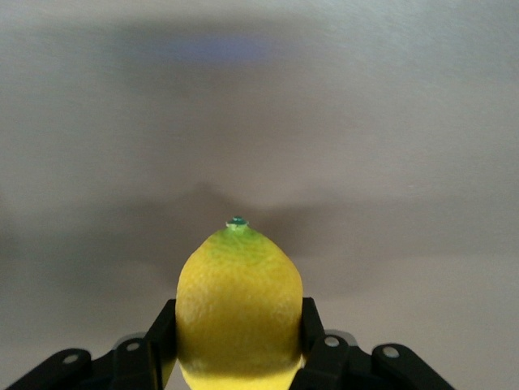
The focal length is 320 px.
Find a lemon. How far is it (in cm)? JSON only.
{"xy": [240, 288], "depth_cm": 13.4}
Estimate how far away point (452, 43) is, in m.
0.15
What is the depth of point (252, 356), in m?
0.13
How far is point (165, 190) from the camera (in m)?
0.20
